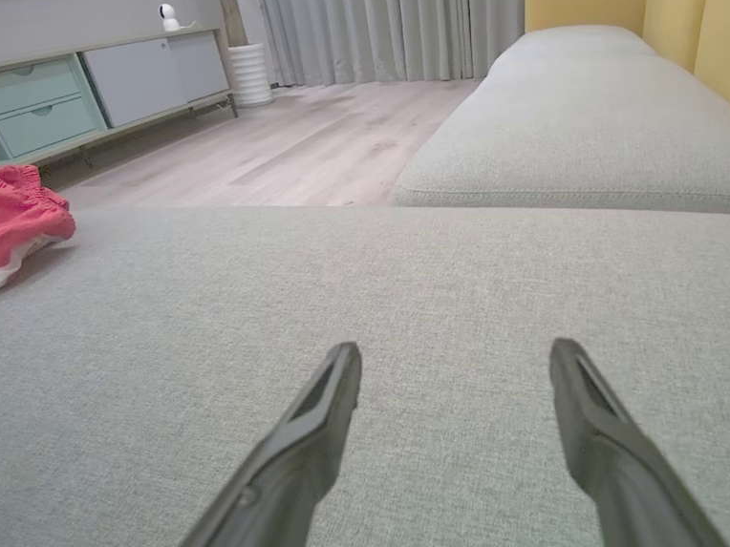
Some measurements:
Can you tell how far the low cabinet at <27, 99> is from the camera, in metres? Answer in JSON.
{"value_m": 2.109}
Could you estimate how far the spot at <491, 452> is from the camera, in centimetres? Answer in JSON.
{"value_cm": 18.7}
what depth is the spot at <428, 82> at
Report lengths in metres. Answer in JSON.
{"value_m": 3.631}
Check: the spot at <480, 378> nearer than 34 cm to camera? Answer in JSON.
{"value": true}
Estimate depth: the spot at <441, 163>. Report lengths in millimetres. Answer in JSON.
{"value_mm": 655}
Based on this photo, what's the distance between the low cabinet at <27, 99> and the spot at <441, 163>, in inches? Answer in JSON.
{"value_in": 82.5}
